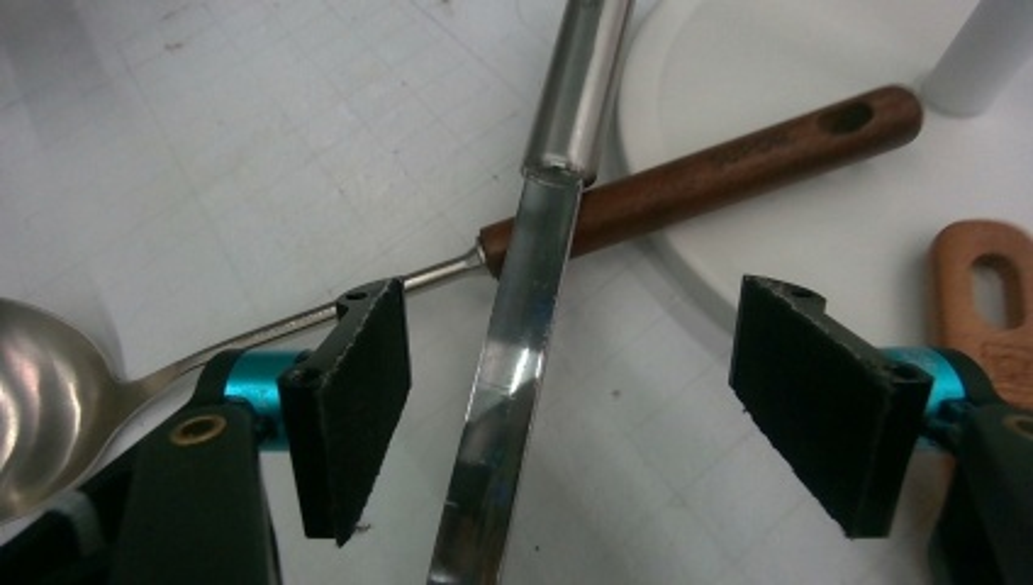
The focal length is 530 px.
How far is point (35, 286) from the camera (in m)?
0.202
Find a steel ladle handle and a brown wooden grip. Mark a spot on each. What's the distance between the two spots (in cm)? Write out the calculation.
Steel ladle handle: pixel (442, 274), depth ≈ 15.4 cm
Brown wooden grip: pixel (717, 171), depth ≈ 14.4 cm
Gap across the image ≈ 8.1 cm
Depth gap = 15.4 - 14.4 = 1.0 cm
Total distance = √(gap across the image² + depth gap²) = √(8.1² + 1.0²) = 8.2 cm
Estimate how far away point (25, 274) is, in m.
0.206
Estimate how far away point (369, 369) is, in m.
0.084
